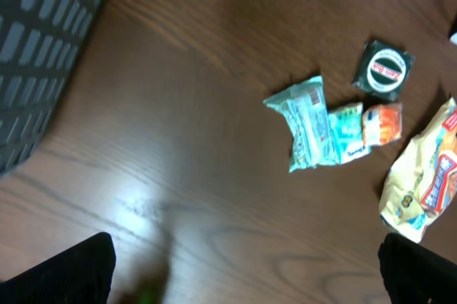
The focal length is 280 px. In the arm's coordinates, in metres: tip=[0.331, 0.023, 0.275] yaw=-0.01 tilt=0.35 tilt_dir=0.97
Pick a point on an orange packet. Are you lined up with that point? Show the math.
Orange packet: at (382, 124)
Where the gripper would land: (202, 142)
Gap right in the picture ≈ 0.228 m
Gap up in the picture ≈ 0.027 m
Picture right, in the arm's axes = (cos(yaw), sin(yaw)) = (cos(-0.01), sin(-0.01)) = (1.000, -0.010)
Picture up, in the arm's axes = (-sin(yaw), cos(yaw)) = (0.010, 1.000)
Move = gap right · picture right + gap up · picture up = 0.228 · (1.000, -0.010) + 0.027 · (0.010, 1.000) = (0.228, 0.025) m
Goal = tip + move = (0.331, 0.023) + (0.228, 0.025) = (0.559, 0.048) m
Distance to move = √(0.228² + 0.025²) = 0.229 m
Lined up (within 0.02 m)? 0.229 ≥ 0.02, so no
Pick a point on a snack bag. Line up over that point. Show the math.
Snack bag: at (430, 172)
Where the gripper would land: (202, 142)
Gap right in the picture ≈ 0.323 m
Gap up in the picture ≈ -0.043 m
Picture right, in the arm's axes = (cos(yaw), sin(yaw)) = (cos(-0.01), sin(-0.01)) = (1.000, -0.010)
Picture up, in the arm's axes = (-sin(yaw), cos(yaw)) = (0.010, 1.000)
Move = gap right · picture right + gap up · picture up = 0.323 · (1.000, -0.010) + (-0.043) · (0.010, 1.000) = (0.323, -0.046) m
Goal = tip + move = (0.331, 0.023) + (0.323, -0.046) = (0.654, -0.023) m
Distance to move = √(0.323² + (-0.046)²) = 0.326 m
Already lined up (within 0.02 m)? 0.326 ≥ 0.02, so no
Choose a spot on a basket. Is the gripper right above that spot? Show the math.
Basket: at (14, 68)
Where the gripper would land: (202, 142)
Gap right in the picture ≈ -0.143 m
Gap up in the picture ≈ 0.075 m
Picture right, in the arm's axes = (cos(yaw), sin(yaw)) = (cos(-0.01), sin(-0.01)) = (1.000, -0.010)
Picture up, in the arm's axes = (-sin(yaw), cos(yaw)) = (0.010, 1.000)
Move = gap right · picture right + gap up · picture up = -0.143 · (1.000, -0.010) + 0.075 · (0.010, 1.000) = (-0.142, 0.076) m
Goal = tip + move = (0.331, 0.023) + (-0.142, 0.076) = (0.189, 0.099) m
Distance to move = √((-0.142)² + 0.076²) = 0.161 m
Lined up (within 0.02 m)? 0.161 ≥ 0.02, so no
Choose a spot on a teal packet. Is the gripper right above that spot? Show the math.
Teal packet: at (309, 133)
Where the gripper would land: (202, 142)
Gap right in the picture ≈ 0.137 m
Gap up in the picture ≈ 0.013 m
Picture right, in the arm's axes = (cos(yaw), sin(yaw)) = (cos(-0.01), sin(-0.01)) = (1.000, -0.010)
Picture up, in the arm's axes = (-sin(yaw), cos(yaw)) = (0.010, 1.000)
Move = gap right · picture right + gap up · picture up = 0.137 · (1.000, -0.010) + 0.013 · (0.010, 1.000) = (0.137, 0.012) m
Goal = tip + move = (0.331, 0.023) + (0.137, 0.012) = (0.468, 0.035) m
Distance to move = √(0.137² + 0.012²) = 0.138 m
Lined up (within 0.02 m)? 0.138 ≥ 0.02, so no
